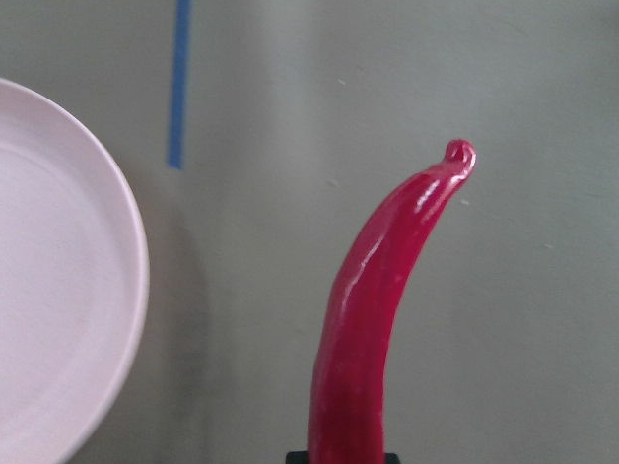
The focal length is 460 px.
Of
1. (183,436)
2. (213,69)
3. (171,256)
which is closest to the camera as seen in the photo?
(183,436)

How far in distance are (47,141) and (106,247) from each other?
0.07 m

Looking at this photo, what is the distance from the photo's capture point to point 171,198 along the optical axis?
0.28m

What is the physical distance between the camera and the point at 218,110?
29.7cm

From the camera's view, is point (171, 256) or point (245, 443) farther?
point (171, 256)

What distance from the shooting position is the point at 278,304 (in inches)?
10.62

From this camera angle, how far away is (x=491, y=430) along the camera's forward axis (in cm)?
26.3

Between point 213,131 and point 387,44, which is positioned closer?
point 213,131

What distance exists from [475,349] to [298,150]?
16.4cm

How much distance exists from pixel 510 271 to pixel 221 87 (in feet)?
0.72

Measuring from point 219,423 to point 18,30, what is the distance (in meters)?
0.28

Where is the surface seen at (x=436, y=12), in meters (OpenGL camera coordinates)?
(0.091, 0.158, -0.330)

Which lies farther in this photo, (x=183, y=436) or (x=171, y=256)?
(x=171, y=256)

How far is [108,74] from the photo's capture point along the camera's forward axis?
297 mm

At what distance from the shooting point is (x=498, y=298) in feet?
0.93

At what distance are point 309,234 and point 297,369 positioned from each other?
0.262 ft

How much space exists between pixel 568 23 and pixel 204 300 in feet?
1.07

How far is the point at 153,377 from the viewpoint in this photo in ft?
0.84

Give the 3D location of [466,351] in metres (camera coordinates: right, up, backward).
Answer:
(0.094, -0.071, -0.273)

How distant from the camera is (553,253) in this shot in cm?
29.2

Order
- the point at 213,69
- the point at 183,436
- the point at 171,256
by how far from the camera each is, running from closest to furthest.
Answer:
the point at 183,436 → the point at 171,256 → the point at 213,69

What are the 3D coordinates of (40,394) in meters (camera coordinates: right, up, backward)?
(-0.143, -0.087, -0.243)

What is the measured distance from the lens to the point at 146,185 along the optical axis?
0.921 ft
